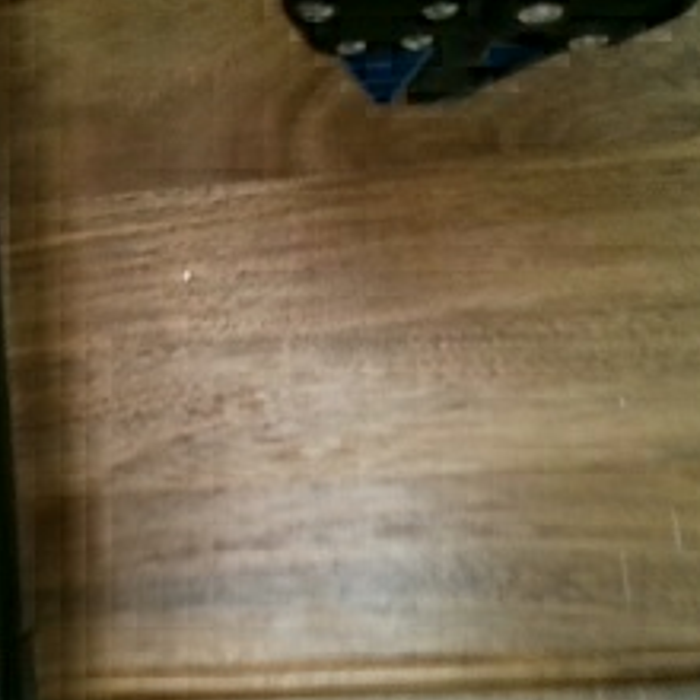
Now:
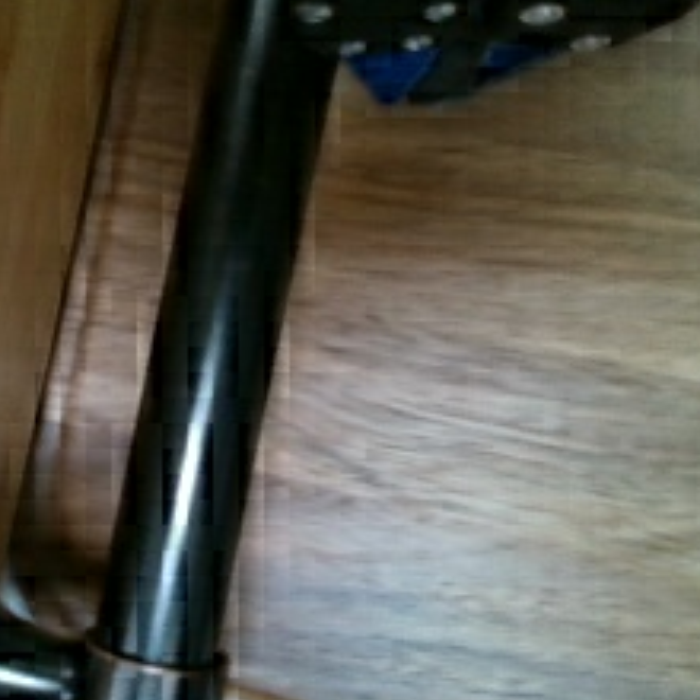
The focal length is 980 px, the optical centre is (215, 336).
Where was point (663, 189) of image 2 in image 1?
[54, 214]
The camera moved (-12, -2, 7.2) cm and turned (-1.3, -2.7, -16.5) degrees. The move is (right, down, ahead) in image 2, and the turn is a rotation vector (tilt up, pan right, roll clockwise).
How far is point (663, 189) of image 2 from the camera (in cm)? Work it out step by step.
In image 1: (54, 214)
Lens distortion: small
Corrected for the turn = (54, 214) rotated by (1.3, 2.7, 16.5) degrees = (144, 158)
Shift in x = 144 - 663 = -519 px
Pixels from centre = 144 - 215 = -71 px
Depth = (focal length * move right - pixels from centre * move ahead) / shift = (980 * (-12) - (-71) * 7.2) / (-519) = (-11760 - (-511.2)) / (-519) = -11248.8 / (-519) = 21.7 cm
